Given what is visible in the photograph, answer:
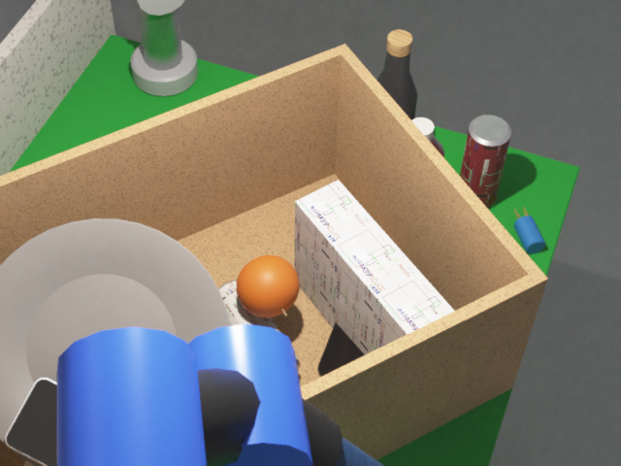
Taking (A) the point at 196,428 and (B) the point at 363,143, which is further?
(B) the point at 363,143

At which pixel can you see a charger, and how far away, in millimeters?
(528,233), 1387 millimeters

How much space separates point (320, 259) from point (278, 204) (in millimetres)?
207

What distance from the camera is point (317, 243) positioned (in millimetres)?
1235

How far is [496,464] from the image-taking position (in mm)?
1967

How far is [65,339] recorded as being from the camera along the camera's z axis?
44.36 inches

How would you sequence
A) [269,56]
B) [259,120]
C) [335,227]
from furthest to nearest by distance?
[269,56]
[259,120]
[335,227]

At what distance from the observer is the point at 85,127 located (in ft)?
4.992

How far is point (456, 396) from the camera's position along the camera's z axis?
3.949ft

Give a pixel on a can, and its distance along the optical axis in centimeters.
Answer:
(485,156), 135.3 centimeters

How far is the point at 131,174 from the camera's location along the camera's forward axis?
1261 millimetres

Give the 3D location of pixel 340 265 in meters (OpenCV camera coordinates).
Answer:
(0.033, 0.036, 1.207)

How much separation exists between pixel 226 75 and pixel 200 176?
30.9 centimetres

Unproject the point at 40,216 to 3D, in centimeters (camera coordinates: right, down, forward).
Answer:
(-30.7, -1.8, 123.2)

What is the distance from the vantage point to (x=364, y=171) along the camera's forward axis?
1.379 meters

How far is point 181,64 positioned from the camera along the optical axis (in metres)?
1.553

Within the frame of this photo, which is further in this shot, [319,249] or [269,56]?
[269,56]

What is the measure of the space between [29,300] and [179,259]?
0.524 feet

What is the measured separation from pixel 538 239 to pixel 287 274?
351 mm
